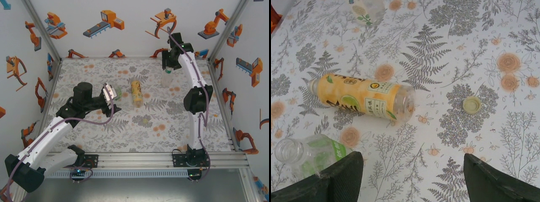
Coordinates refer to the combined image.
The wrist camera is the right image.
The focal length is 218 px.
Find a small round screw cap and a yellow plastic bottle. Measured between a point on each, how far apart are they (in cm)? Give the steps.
Small round screw cap: at (472, 103), depth ≈ 38.4 cm
Yellow plastic bottle: at (364, 97), depth ≈ 36.5 cm
Gap across the image ≈ 18.6 cm
Depth gap = 38.4 - 36.5 = 1.9 cm
Distance = √(gap across the image² + depth gap²) = √(18.6² + 1.9²) = 18.7 cm
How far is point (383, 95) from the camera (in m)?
0.356
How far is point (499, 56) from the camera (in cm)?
40.3
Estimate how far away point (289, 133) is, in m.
0.446
